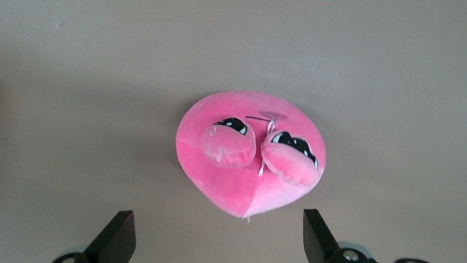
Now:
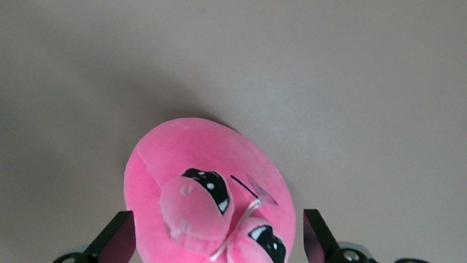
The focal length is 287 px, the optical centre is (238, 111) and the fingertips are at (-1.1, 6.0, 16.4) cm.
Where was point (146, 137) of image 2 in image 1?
[179, 127]
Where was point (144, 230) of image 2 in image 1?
[210, 184]
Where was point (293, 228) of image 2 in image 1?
[317, 135]
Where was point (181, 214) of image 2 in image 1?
[216, 145]
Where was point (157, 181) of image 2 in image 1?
[199, 147]
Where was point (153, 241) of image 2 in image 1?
[219, 187]
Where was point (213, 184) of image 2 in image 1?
[230, 122]
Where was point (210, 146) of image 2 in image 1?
[222, 106]
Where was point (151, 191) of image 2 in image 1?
[199, 156]
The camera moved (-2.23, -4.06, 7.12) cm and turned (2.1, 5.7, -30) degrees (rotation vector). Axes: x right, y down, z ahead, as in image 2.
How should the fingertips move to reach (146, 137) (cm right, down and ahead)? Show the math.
Match in image 1: (179, 127)
Lens distortion: small
Corrected for the turn = (179, 127) rotated by (-2.1, -5.7, 30) degrees = (147, 98)
Shift in y = 98 − 137 = -39 px
Pixels from centre = 98 − 111 = -13 px
Depth = (focal length × move down − pixels from centre × move ahead) ÷ shift = (287 × (-4.06) − (-13) × 7.12) ÷ (-39) = (-1165.22 − (-92.56)) ÷ (-39) = -1072.66 ÷ (-39) = 27.5 cm
Right of the camera = (x − centre x) × depth ÷ focal length = (146 − 238) × 27.5 ÷ 287 = -8.8 cm
Down from the camera = (y − centre y) × depth ÷ focal length = (137 − 111) × 27.5 ÷ 287 = 2.5 cm
From the fingertips = (right, down, depth) − fingertips = (-8.8, 2.5, 27.5) − (-1.1, 6.0, 16.4) = (-7.7, -3.5, 11.1) cm
Is that point where the fingertips would close? no
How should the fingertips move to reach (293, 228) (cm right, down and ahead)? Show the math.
Match in image 1: (317, 135)
Lens distortion: small
Corrected for the turn = (317, 135) rotated by (-2.1, -5.7, 30) degrees = (264, 173)
Shift in y = 173 − 228 = -55 px
Pixels from centre = 173 − 111 = 62 px
Depth = (focal length × move down − pixels from centre × move ahead) ÷ shift = (287 × (-4.06) − 62 × 7.12) ÷ (-55) = (-1165.22 − 441.44) ÷ (-55) = -1606.66 ÷ (-55) = 29.2 cm
Right of the camera ≈ 5.7 cm
Down from the camera ≈ 12.1 cm
From the fingertips = (right, down, depth) − fingertips = (5.7, 12.1, 29.2) − (-1.1, 6.0, 16.4) = (6.8, 6.1, 12.8) cm
Is that point where the fingertips would close? no
